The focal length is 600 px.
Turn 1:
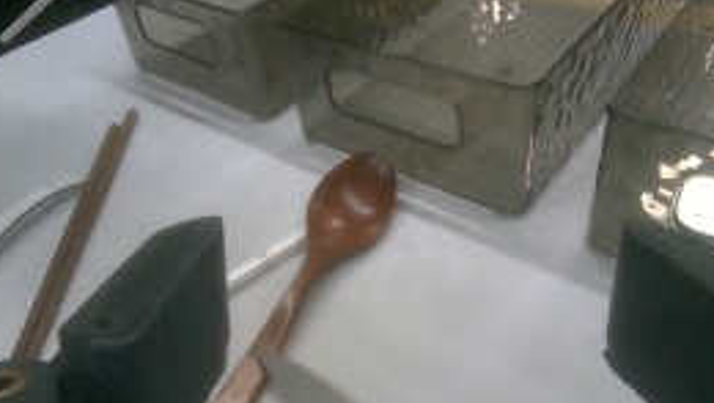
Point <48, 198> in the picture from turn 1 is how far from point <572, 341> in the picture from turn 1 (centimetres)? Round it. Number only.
30
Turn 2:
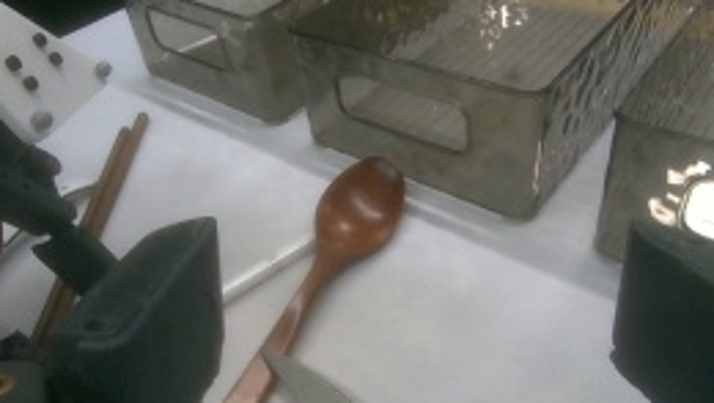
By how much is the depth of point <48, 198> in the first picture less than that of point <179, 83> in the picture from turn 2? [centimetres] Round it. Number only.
10
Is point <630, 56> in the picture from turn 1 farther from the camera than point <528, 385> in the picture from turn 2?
yes
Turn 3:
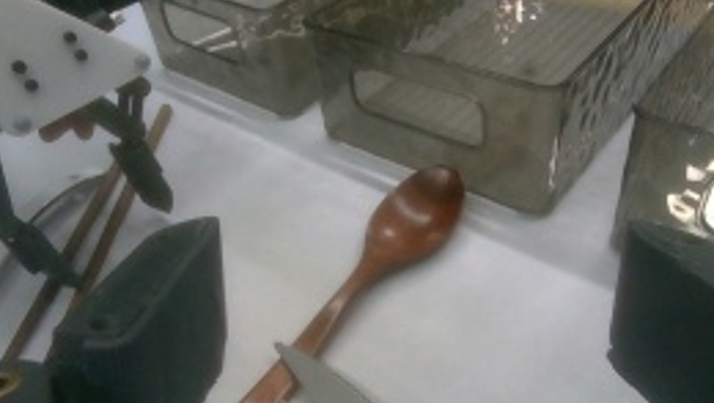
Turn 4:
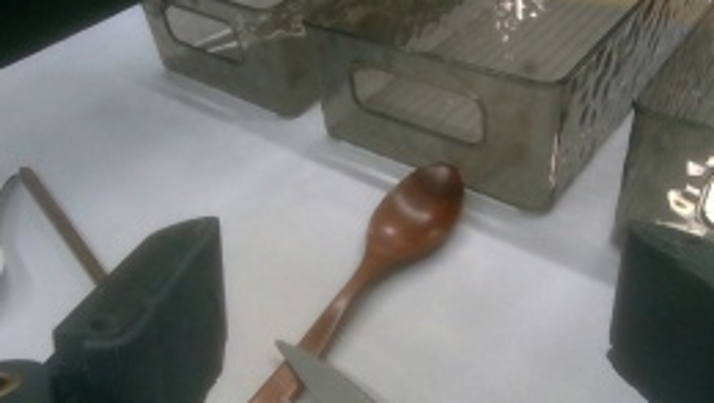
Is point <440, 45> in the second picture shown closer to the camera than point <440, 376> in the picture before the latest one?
no
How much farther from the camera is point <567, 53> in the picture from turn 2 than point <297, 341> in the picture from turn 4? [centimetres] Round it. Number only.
16
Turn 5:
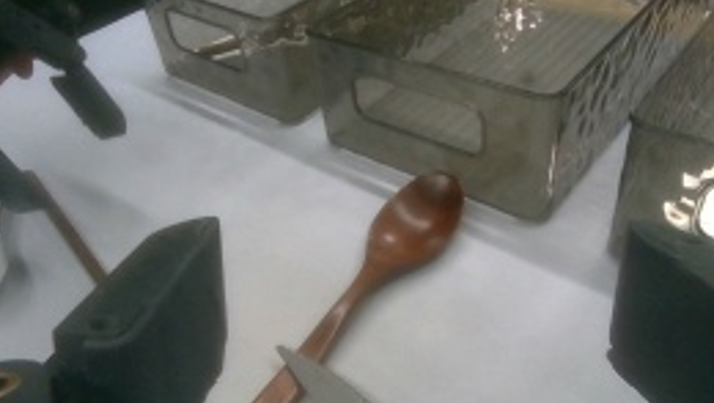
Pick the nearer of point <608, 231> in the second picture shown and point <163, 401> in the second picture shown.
point <163, 401> in the second picture shown
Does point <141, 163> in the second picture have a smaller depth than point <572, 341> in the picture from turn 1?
no
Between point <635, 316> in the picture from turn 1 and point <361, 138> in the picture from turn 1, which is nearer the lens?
point <635, 316> in the picture from turn 1
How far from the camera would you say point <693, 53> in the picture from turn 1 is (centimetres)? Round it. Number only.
35
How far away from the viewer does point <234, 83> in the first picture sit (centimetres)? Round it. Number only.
39
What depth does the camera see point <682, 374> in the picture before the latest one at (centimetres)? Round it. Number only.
8
